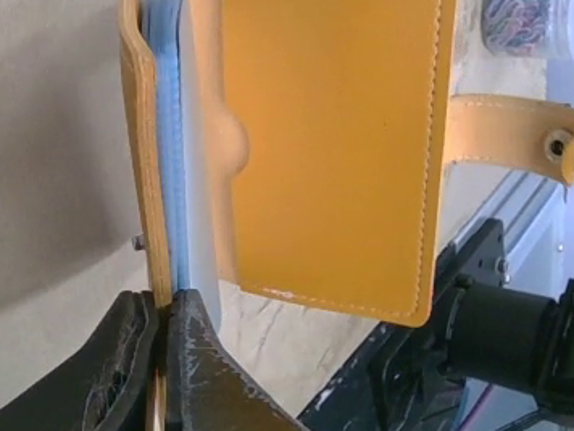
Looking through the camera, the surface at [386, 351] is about 16 inches away.
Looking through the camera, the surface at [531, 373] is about 17 inches away.
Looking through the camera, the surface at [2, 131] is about 7 inches away.
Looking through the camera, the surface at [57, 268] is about 8 inches away.
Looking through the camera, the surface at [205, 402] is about 3 inches away.
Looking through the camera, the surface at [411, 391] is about 17 inches away.
